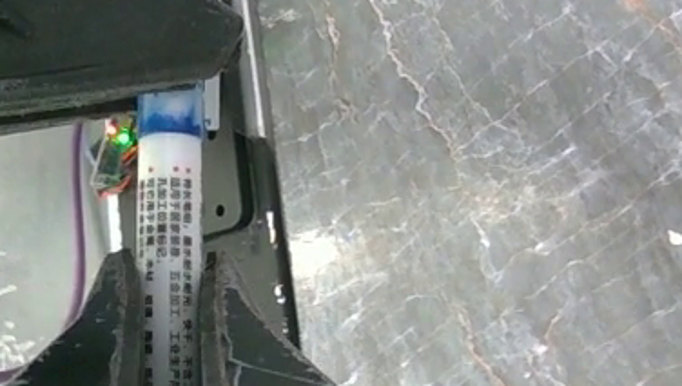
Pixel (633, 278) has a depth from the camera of 28 centimeters.
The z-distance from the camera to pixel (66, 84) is 12 centimeters.
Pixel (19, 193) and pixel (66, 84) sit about 44 centimeters from each other.
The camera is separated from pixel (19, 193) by 52 centimeters.
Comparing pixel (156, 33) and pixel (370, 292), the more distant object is pixel (370, 292).
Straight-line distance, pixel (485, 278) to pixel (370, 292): 5 centimeters.
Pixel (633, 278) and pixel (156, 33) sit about 20 centimeters from each other.
